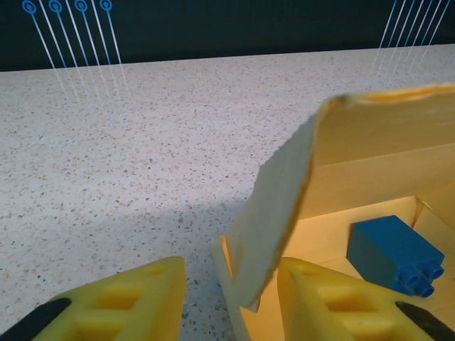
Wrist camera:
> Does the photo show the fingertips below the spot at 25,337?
No.
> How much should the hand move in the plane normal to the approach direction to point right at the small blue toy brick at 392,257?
Right 9 centimetres and down 4 centimetres.
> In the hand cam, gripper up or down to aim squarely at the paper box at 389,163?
Up.
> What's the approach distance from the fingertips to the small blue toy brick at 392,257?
5 centimetres.
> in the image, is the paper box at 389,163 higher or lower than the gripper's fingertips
Higher.
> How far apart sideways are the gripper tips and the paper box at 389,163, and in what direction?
Right 7 centimetres.
